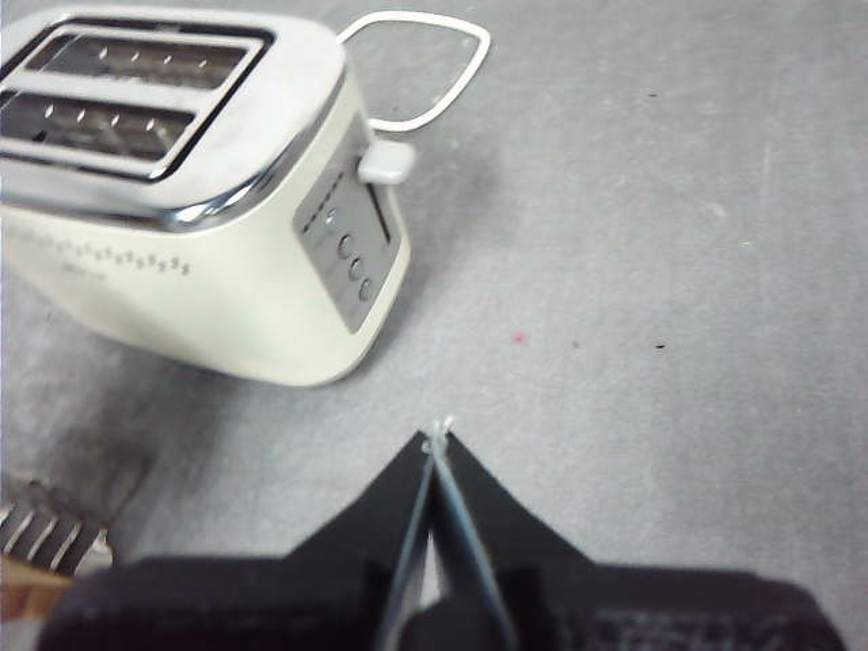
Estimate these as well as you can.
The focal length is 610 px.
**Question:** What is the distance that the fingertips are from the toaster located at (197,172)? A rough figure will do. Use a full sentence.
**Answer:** The distance from the fingertips to the toaster located at (197,172) is 8 in.

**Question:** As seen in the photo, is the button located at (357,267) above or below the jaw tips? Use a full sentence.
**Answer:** The button located at (357,267) appears above the jaw tips in the photo.

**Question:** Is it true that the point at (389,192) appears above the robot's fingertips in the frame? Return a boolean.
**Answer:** True.

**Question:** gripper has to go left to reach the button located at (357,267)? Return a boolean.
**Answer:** true

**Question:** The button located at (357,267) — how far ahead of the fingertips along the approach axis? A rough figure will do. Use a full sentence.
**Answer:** In the pointing direction, the distance still to close between the jaws and the button located at (357,267) is 9 in.

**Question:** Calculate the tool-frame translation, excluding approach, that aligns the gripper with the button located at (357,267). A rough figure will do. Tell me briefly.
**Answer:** It's 2 in to the left and 1 in down.

